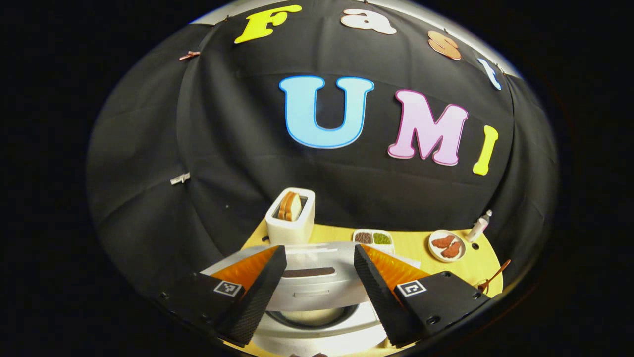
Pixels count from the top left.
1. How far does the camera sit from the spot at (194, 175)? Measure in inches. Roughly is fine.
23
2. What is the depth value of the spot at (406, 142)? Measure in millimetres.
510
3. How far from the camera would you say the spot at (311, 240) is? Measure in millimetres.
574
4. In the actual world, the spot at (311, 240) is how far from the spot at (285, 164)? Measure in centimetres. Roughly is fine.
36
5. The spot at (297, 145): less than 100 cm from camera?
yes
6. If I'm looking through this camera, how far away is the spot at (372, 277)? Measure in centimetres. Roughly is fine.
9
